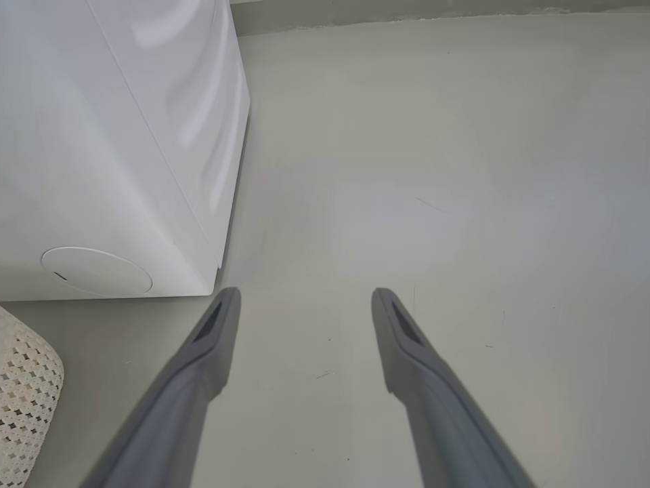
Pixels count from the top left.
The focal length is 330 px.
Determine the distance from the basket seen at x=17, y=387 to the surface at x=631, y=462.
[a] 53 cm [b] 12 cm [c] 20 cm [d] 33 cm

a

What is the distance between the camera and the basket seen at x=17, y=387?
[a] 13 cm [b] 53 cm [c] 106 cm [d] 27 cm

d

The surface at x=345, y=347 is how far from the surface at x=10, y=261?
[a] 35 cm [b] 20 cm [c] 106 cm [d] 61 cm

a

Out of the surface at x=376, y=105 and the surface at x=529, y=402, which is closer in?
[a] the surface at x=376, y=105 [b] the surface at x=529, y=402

b

